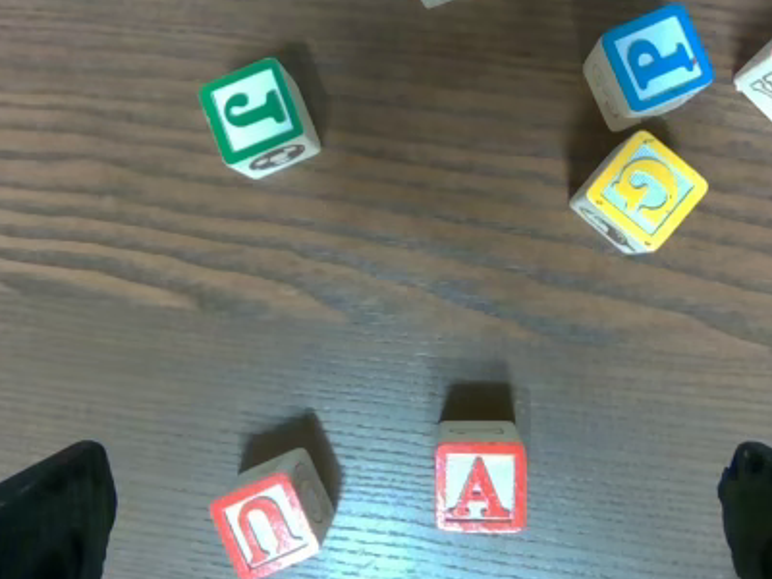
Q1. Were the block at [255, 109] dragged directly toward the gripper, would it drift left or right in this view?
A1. right

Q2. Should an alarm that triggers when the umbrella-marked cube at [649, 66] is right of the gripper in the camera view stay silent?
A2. no

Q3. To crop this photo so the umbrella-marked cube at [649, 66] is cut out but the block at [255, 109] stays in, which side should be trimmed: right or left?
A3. right

